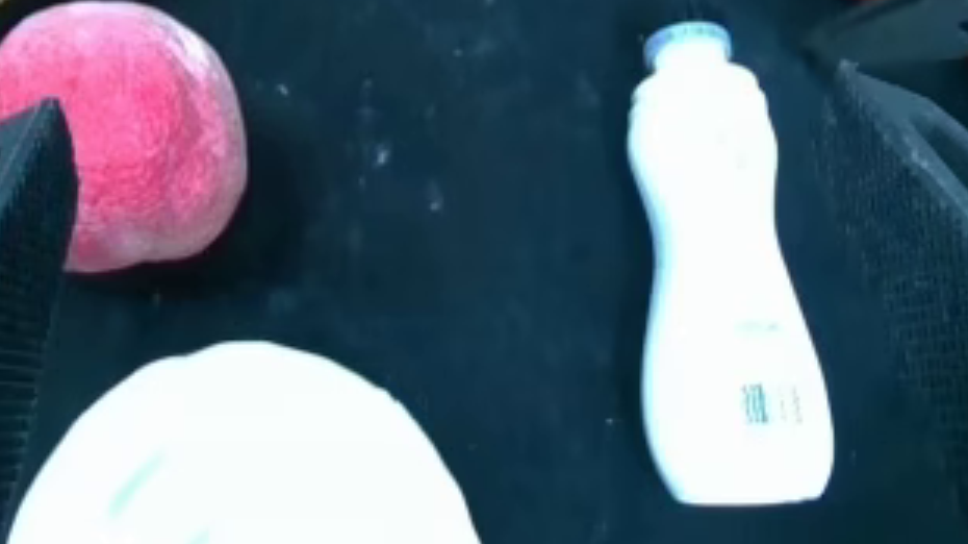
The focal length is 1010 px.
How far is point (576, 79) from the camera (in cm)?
32.2
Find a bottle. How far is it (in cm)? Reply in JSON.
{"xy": [735, 392], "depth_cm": 25.5}
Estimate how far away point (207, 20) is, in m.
0.308
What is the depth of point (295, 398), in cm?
23.3
